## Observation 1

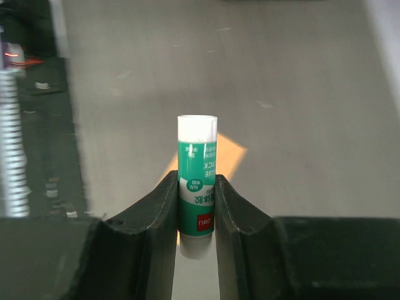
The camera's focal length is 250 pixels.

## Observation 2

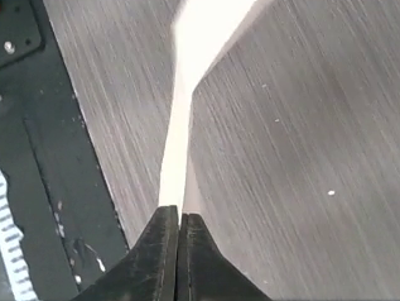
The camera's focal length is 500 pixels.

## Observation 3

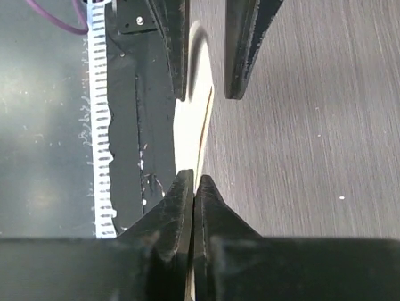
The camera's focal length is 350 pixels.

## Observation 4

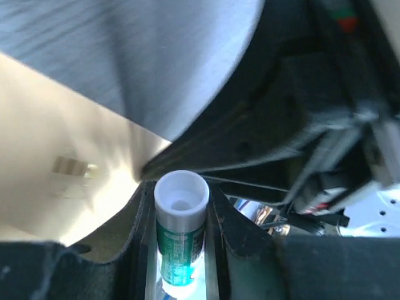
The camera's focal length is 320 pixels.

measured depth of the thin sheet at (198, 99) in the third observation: 16.1 centimeters
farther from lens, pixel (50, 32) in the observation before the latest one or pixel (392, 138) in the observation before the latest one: Pixel (50, 32) in the observation before the latest one
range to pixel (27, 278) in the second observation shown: 47.5 centimeters
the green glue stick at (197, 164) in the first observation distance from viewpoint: 11.5 centimeters
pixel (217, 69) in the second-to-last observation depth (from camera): 46.0 centimeters
